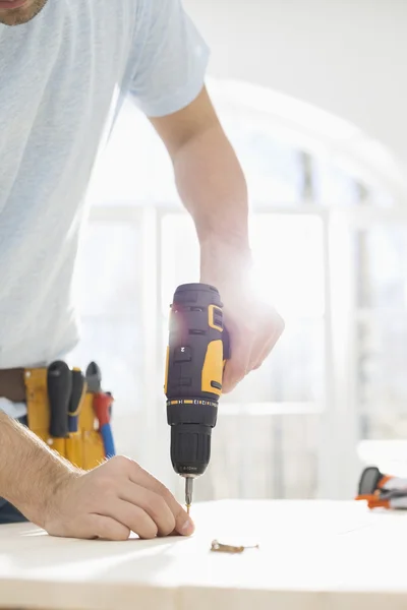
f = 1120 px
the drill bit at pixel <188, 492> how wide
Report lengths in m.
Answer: 0.007 meters.
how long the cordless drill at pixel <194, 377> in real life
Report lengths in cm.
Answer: 22.6 centimeters.
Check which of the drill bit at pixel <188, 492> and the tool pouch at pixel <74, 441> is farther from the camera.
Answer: The tool pouch.
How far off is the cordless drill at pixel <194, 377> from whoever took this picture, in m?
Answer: 1.111 meters.
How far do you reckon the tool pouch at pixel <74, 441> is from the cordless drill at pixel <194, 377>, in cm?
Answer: 33.6 centimeters.
